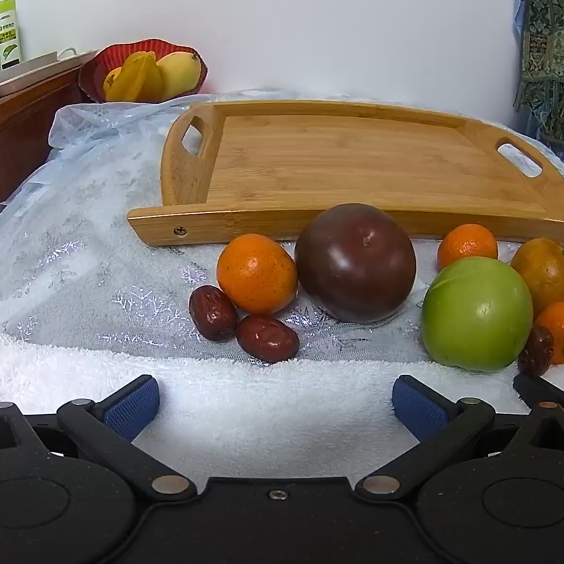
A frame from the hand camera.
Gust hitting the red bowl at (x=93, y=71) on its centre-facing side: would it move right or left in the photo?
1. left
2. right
1

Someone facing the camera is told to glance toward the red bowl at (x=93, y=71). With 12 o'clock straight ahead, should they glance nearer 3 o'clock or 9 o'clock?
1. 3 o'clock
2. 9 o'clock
1

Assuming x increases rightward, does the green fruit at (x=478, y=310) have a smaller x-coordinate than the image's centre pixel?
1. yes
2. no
2

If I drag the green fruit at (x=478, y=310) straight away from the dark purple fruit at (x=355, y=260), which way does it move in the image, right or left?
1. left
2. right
2

